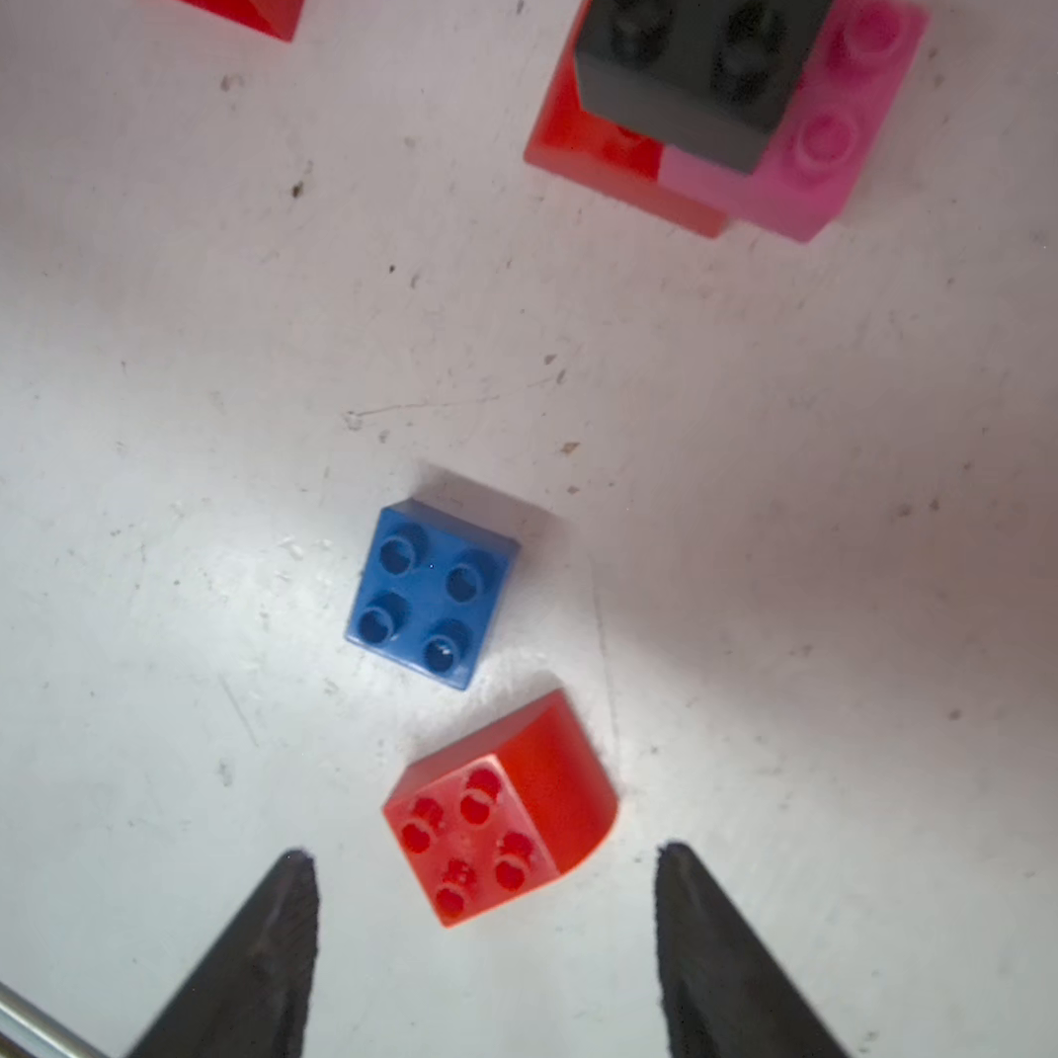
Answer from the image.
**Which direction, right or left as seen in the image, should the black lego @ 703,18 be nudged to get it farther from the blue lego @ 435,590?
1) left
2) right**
2

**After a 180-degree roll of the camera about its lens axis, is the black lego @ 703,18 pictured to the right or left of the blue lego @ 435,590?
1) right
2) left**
2

